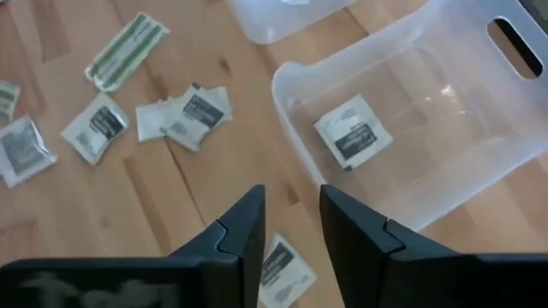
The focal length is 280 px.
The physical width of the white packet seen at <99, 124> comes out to 5.7 centimetres.
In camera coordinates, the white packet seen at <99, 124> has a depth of 26.5 centimetres.
